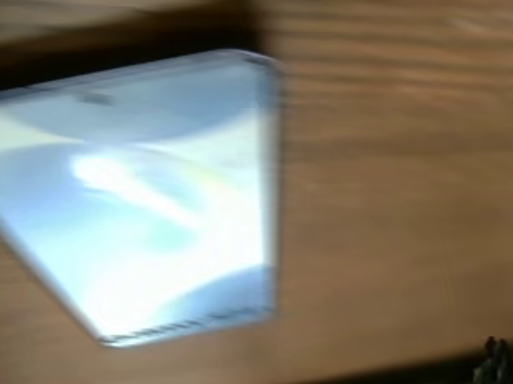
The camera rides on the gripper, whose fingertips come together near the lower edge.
The distance from the camera to the phone is 12.3 centimeters.
In this camera frame, the fingers aim at the phone once they move up.
Measured sideways from the fingers, the position of the phone is 3.0 centimeters to the left.
